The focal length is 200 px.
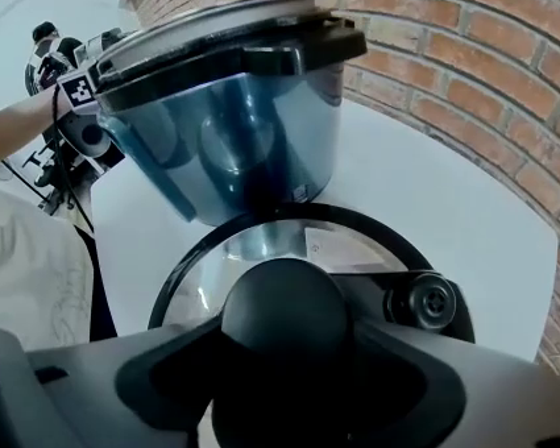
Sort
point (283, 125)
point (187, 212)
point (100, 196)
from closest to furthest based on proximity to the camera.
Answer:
point (283, 125), point (187, 212), point (100, 196)

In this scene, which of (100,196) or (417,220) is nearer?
(417,220)

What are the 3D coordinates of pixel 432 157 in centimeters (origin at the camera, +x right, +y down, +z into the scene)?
(26.2, -11.4, 28.2)

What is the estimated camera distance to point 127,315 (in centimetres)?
22.5

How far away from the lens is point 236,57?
0.087 meters

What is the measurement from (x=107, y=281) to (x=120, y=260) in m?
0.040

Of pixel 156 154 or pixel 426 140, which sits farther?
pixel 426 140

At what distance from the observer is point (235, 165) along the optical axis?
0.515ft

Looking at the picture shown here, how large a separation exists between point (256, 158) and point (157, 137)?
0.079 metres

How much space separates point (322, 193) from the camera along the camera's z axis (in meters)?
0.267

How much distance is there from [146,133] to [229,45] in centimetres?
9.1

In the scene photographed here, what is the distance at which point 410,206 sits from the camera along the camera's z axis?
23.9 cm

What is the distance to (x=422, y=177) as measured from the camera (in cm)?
26.2

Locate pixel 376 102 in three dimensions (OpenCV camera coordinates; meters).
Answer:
(0.213, -0.271, 0.375)

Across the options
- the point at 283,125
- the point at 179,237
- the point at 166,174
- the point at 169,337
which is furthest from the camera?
the point at 179,237

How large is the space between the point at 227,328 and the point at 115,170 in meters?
0.523

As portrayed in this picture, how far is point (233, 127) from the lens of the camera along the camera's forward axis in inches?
5.05

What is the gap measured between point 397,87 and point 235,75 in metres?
0.388

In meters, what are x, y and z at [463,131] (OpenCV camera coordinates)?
(0.332, -0.168, 0.263)

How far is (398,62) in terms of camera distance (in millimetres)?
278

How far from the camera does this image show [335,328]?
0.087m

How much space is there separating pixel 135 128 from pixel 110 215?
311mm

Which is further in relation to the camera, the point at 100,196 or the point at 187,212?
the point at 100,196
